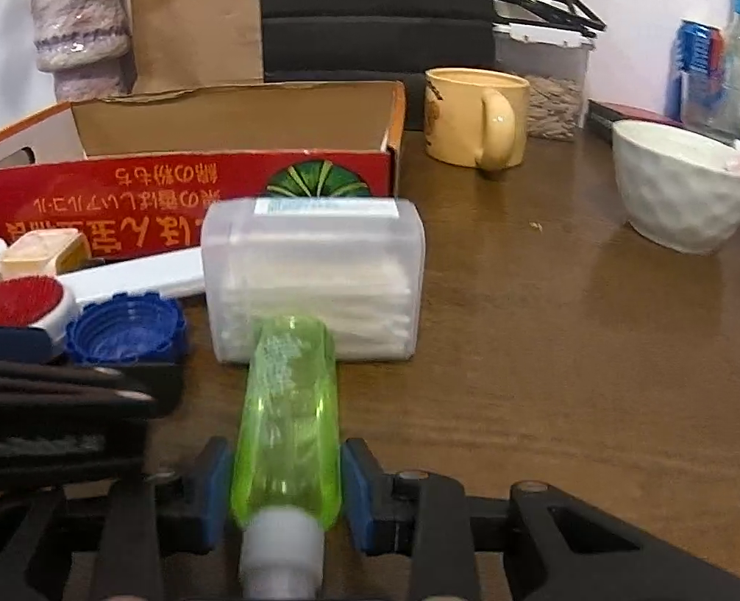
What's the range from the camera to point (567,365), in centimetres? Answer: 23.1
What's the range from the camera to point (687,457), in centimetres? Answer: 18.2
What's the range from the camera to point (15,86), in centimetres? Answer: 73.5
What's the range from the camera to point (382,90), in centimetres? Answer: 44.5
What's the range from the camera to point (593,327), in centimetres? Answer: 25.6
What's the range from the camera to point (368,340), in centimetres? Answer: 21.8
